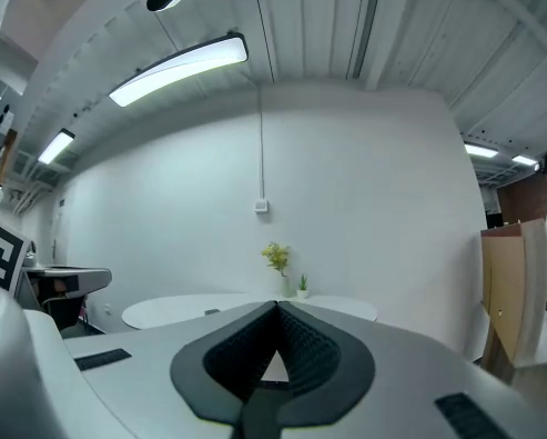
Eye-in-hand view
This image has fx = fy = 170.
small plant pixel = 276,258
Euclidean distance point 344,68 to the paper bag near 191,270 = paper bag not visible
